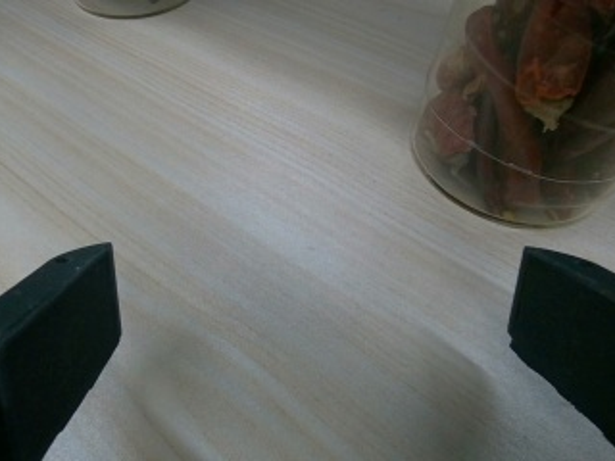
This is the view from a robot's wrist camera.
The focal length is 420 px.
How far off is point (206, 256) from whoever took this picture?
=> 12.0 cm
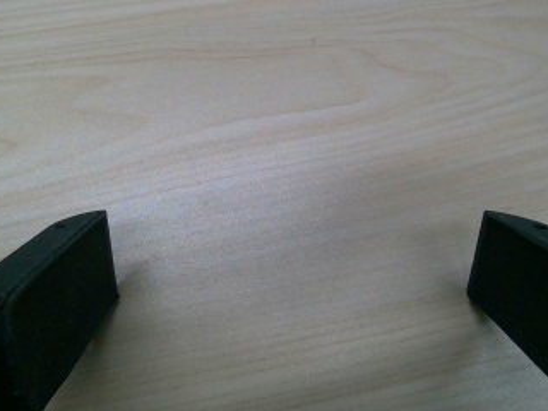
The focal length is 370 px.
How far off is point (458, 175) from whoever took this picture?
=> 12.0 cm
